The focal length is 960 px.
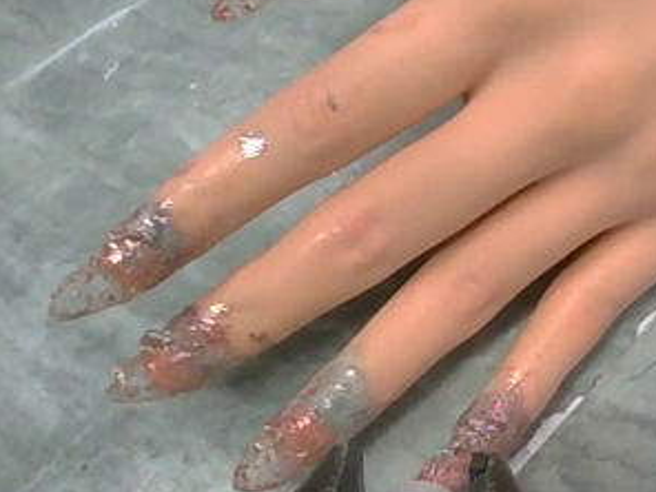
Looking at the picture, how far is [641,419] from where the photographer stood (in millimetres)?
177

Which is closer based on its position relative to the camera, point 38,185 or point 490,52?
point 490,52

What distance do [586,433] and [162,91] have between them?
0.386 ft

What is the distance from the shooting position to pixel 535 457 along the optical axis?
0.182 metres

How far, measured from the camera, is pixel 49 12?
9.25 inches

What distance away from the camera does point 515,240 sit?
0.556 ft

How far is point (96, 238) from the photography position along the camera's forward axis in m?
0.220

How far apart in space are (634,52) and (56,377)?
138 mm

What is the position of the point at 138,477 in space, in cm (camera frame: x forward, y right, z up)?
(20.5, -3.9, -4.9)

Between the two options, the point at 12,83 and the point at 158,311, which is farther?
the point at 12,83

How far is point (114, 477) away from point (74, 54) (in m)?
0.095

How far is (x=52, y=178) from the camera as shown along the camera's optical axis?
0.226m

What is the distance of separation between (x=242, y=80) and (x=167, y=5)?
0.026 meters

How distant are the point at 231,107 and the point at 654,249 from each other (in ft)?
0.319

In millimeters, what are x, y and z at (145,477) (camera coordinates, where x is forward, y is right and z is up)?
(205, -38, -49)

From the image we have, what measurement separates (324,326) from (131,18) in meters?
0.084

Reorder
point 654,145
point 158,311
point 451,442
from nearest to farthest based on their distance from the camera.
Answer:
point 654,145 < point 451,442 < point 158,311

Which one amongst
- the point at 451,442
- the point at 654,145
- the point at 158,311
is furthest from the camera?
the point at 158,311

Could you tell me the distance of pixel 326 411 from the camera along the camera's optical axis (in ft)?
0.588

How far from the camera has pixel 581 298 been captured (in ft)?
0.563

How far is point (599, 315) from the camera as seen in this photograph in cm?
17.2

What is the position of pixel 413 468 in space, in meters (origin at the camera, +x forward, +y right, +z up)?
(0.188, 0.017, -0.044)
